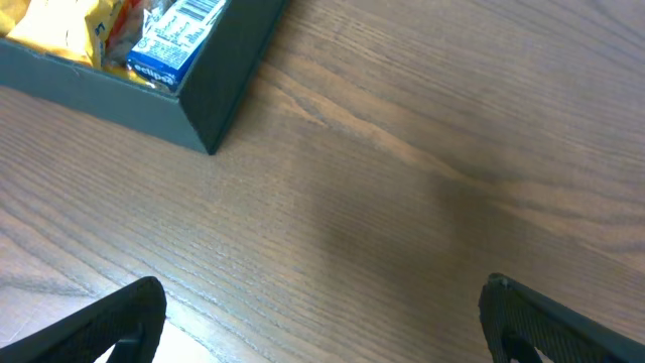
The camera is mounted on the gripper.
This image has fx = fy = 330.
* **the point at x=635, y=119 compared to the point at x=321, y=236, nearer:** The point at x=321, y=236
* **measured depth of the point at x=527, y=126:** 28 centimeters
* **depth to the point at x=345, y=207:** 24 centimeters
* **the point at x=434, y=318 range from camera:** 22 centimeters
